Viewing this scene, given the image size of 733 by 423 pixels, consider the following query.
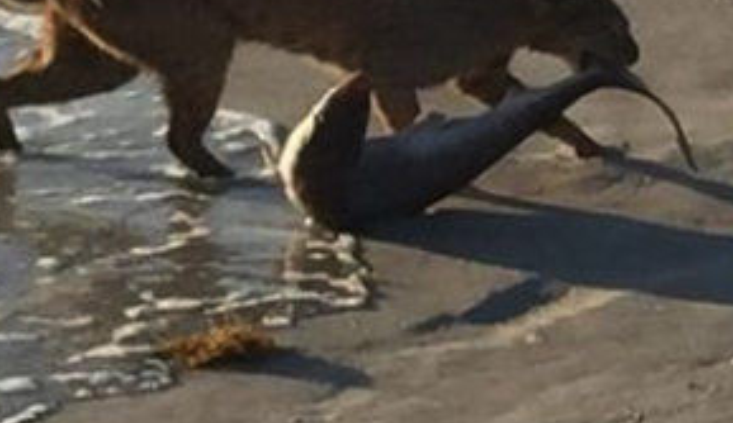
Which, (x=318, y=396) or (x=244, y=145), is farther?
(x=244, y=145)

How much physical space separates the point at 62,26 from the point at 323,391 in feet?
8.36

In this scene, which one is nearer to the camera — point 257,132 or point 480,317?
point 480,317

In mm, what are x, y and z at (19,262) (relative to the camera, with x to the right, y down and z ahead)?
(-907, 132, 9399)

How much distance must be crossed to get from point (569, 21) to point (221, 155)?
1081 millimetres

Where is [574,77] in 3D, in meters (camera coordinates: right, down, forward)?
(0.57, -0.37, 9.94)

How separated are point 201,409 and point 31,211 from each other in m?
1.94

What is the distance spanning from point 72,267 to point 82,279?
134 millimetres

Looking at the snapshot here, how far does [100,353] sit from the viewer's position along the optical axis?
8.60m

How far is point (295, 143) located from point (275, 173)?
22.8 inches

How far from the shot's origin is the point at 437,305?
29.2 ft

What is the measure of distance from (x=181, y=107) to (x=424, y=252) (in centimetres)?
110

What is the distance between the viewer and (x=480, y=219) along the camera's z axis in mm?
9698

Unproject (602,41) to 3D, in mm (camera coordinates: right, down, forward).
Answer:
(687, -495, 10508)

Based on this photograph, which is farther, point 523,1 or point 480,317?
point 523,1

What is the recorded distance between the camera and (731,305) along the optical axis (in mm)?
8663

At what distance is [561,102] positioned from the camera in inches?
384

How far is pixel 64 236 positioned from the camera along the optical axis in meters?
9.64

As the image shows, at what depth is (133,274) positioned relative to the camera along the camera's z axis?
9.33 meters

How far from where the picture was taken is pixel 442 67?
10355mm

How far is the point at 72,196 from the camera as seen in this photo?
1006 cm
